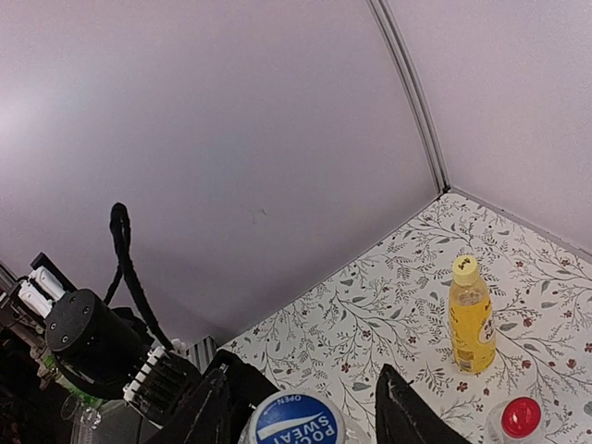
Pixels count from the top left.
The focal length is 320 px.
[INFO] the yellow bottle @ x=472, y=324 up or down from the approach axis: down
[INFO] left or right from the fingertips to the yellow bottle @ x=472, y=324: right
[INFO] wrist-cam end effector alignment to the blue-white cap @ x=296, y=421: left by 0.002 m / down by 0.002 m
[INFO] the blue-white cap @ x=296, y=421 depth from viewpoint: 0.082 m
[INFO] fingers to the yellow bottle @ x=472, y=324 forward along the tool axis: 0.175 m
